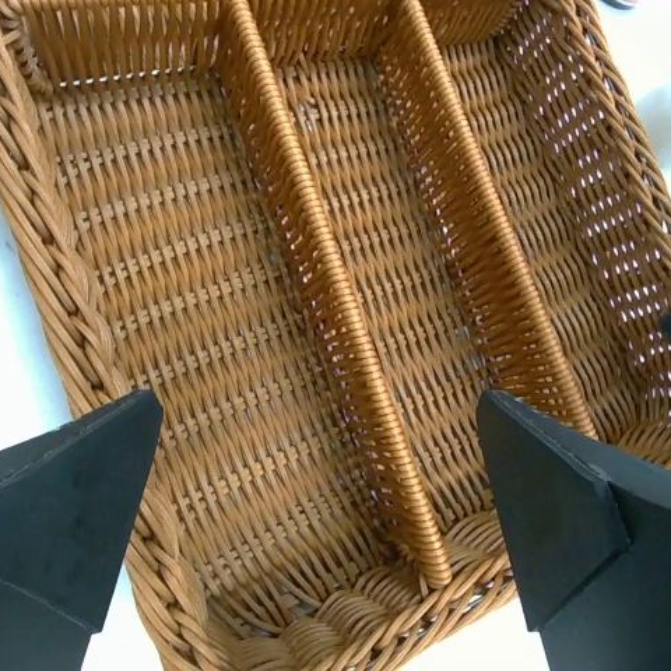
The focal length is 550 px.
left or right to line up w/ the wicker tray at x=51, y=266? Left.
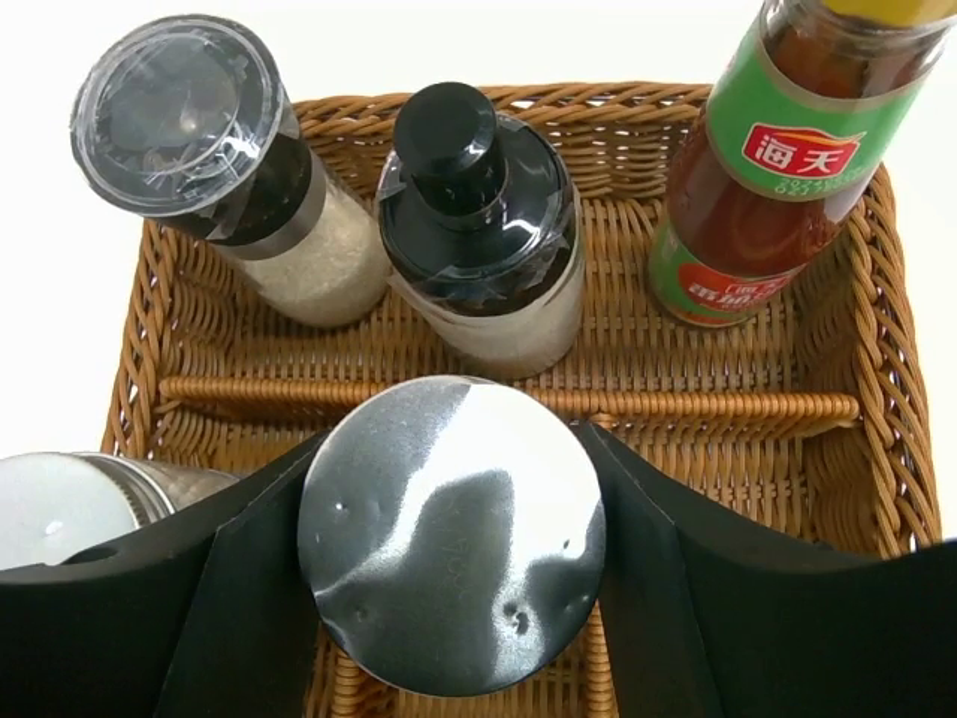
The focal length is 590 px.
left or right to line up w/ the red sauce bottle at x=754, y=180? Right.
